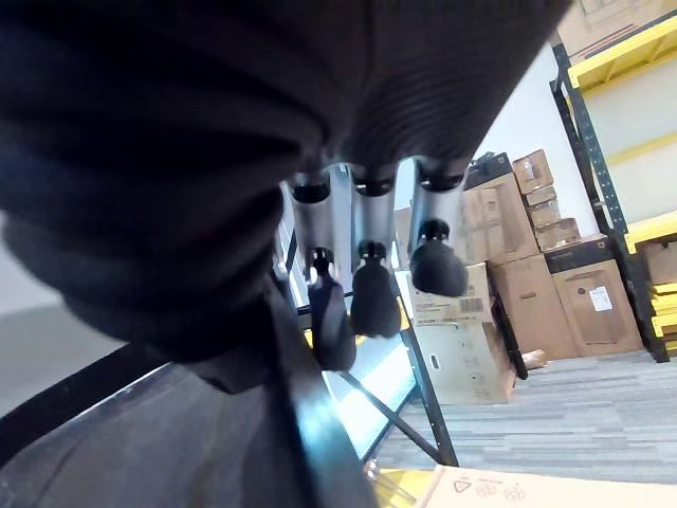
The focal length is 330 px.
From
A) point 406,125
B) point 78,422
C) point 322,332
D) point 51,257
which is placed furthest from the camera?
point 78,422

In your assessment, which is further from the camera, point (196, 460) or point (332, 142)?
point (196, 460)

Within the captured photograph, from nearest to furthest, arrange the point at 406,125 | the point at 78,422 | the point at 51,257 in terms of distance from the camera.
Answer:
the point at 51,257, the point at 406,125, the point at 78,422

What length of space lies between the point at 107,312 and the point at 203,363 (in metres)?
0.027

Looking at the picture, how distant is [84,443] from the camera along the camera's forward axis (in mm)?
151

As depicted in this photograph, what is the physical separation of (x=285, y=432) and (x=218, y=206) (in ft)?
0.244

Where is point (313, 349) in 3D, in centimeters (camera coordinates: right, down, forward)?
(-0.3, 2.8, 11.9)

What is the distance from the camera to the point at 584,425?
1171 millimetres

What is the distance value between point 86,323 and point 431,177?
4.14 inches

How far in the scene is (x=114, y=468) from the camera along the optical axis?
14.5cm

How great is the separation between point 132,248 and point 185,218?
11 mm

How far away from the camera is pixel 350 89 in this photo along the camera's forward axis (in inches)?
2.69

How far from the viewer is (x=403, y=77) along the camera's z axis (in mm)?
71

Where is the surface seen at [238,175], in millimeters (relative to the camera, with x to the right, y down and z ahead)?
(-16, -18, 62)

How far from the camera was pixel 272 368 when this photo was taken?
91 millimetres

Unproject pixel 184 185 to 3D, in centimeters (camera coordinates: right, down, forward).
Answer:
(-2.3, -1.4, 5.7)

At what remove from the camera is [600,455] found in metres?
1.015

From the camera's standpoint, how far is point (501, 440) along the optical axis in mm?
1206

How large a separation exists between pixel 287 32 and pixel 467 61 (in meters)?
0.040

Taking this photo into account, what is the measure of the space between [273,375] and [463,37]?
0.294 feet

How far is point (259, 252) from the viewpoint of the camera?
78 millimetres

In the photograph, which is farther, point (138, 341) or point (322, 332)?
point (322, 332)

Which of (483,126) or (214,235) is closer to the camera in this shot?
(214,235)
